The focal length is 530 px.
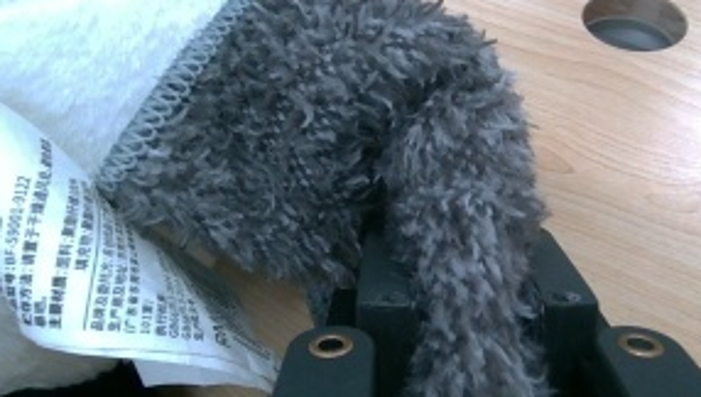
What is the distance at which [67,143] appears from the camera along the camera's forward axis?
105mm

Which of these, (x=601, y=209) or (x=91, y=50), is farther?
(x=601, y=209)

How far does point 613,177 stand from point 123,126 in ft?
0.557

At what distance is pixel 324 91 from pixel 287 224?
0.025 meters

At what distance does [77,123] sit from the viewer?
0.347 ft

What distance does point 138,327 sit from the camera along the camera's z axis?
0.089m

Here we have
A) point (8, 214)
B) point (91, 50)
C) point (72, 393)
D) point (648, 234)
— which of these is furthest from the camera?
point (648, 234)

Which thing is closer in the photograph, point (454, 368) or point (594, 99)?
point (454, 368)

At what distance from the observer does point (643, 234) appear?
180mm

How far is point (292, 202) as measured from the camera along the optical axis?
97 millimetres

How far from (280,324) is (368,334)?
112 mm

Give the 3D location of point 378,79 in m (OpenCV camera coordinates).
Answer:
(0.005, -0.019, 0.089)

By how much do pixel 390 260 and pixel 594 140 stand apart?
15.9 centimetres

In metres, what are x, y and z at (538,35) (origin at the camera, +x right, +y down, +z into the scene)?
(0.091, -0.079, 0.254)

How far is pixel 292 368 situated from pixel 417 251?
0.085ft

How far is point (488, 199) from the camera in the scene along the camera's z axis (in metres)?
0.078

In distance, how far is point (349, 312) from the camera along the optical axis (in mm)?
84

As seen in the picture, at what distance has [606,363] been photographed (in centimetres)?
6.4

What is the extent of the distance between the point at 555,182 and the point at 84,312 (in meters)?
0.167

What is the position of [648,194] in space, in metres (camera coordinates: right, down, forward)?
(0.112, -0.002, 0.190)

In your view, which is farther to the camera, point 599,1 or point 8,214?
point 599,1

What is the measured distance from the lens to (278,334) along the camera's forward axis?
17.8cm

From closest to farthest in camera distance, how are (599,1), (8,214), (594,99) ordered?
1. (8,214)
2. (594,99)
3. (599,1)
